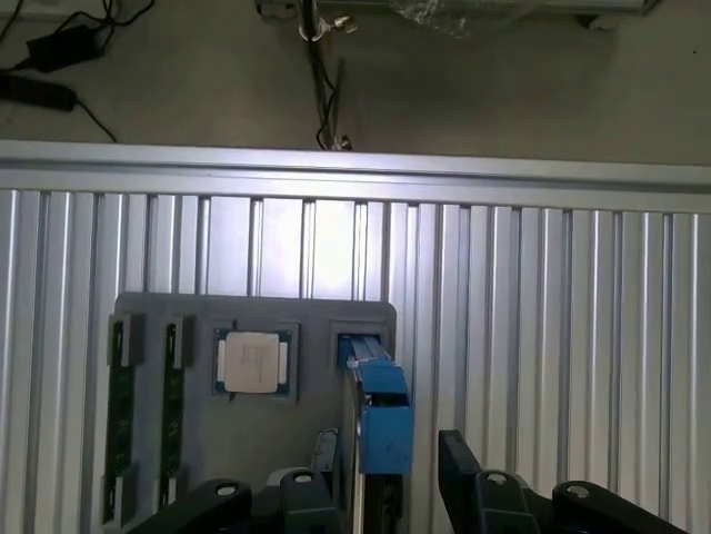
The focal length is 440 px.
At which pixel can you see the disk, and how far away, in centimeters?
(382,416), 16.7 centimeters

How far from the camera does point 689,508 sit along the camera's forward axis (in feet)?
1.093

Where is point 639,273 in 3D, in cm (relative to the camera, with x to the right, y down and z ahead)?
(22.3, 0.1, 33.9)

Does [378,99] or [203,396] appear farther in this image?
[378,99]

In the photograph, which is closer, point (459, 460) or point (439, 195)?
point (459, 460)

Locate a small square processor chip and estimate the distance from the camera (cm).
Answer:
[252, 365], 30.2 cm

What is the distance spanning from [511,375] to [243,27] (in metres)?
1.212

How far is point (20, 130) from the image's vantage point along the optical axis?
1141 millimetres

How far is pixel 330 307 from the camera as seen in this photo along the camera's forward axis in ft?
1.066

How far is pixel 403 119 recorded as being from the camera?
3.888ft

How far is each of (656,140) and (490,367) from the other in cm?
123.6

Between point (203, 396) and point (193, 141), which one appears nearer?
point (203, 396)

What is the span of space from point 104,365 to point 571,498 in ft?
1.081

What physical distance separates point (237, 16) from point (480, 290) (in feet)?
3.906

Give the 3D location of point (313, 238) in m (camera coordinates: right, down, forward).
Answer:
(-0.031, -0.025, 0.332)

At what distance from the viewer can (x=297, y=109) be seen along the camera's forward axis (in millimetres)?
1178

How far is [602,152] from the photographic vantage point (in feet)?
3.949

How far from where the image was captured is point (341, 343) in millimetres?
310

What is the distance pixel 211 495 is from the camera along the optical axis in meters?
0.090
